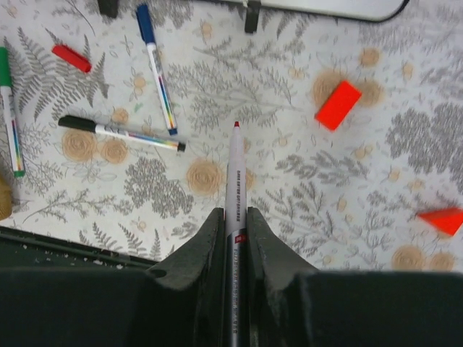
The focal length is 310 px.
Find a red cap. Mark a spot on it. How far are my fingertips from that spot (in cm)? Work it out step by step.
Where the fingertips would meet: pixel (235, 215), depth ~ 14.9 cm
Red cap: pixel (75, 59), depth ~ 33.5 cm
Forward = object depth - fingertip depth = 33.5 - 14.9 = 18.6 cm
Right of the fingertips ~ -17.4 cm
Down from the fingertips ~ -14.5 cm
Total distance = sqrt(forward**2 + right**2 + down**2) = sqrt(18.6**2 + (-17.4)**2 + (-14.5)**2) = 29.3 cm
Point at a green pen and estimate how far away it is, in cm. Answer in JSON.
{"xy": [1, 53], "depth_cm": 33.5}
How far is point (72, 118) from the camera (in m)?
0.342
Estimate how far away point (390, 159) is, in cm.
35.7
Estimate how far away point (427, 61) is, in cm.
34.6
